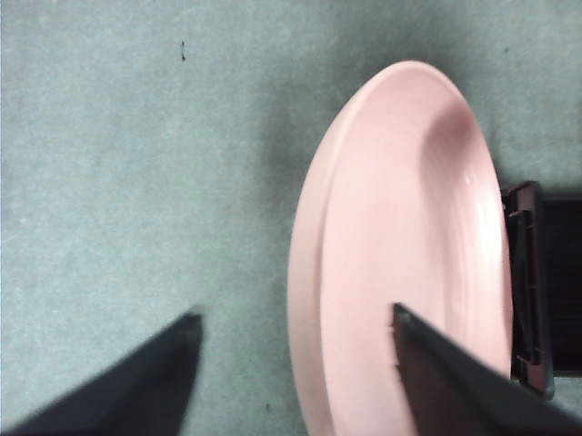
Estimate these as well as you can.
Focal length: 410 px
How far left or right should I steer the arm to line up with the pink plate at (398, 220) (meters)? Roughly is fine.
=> About 0.05 m to the right.
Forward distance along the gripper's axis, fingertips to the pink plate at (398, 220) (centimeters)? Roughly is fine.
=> 10 cm more.
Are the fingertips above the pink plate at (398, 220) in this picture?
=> No.
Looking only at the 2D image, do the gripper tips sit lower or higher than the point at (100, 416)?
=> In the 2D image, the gripper tips appear higher than the point at (100, 416).
